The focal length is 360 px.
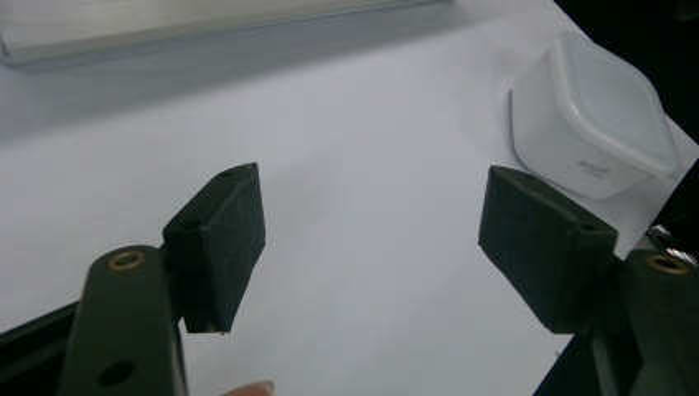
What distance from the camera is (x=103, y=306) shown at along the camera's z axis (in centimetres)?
5.9

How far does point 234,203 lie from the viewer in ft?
0.277

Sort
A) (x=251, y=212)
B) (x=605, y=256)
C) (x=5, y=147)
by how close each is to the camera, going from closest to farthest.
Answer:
1. (x=605, y=256)
2. (x=251, y=212)
3. (x=5, y=147)

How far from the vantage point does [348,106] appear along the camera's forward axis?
0.270m

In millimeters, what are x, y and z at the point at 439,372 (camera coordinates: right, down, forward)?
(51, 98, 202)

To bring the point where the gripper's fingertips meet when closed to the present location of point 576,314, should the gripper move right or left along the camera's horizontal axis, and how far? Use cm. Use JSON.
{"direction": "right", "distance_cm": 4.4}

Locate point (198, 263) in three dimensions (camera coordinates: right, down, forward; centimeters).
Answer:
(-3.0, 1.3, 7.2)

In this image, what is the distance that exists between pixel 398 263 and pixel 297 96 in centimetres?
13.6

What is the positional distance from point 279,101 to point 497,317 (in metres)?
0.206

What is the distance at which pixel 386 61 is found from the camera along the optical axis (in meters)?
0.309

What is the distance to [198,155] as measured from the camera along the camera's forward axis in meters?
0.208

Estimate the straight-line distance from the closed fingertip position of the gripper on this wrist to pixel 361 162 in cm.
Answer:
14.4

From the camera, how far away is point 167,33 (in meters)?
0.228

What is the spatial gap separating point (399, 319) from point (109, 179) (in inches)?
6.89

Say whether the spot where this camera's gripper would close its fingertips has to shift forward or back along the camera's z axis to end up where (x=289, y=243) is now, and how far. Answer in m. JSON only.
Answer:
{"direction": "forward", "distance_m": 0.097}

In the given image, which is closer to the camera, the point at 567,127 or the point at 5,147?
the point at 5,147

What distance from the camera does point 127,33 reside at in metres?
0.213

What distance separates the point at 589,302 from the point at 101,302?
0.093 metres

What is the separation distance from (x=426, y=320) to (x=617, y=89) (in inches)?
9.90

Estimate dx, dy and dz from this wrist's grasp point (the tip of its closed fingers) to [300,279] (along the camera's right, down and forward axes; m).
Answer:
(-0.032, 0.050, 0.090)

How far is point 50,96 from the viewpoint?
192 millimetres

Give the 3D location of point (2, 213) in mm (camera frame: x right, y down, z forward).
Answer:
(-157, 7, 161)

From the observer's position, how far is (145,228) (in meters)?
0.180

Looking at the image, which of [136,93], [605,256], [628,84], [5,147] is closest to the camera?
[605,256]

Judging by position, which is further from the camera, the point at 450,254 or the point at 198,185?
the point at 450,254

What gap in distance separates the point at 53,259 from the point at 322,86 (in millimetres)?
193

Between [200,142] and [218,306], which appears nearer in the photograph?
[218,306]
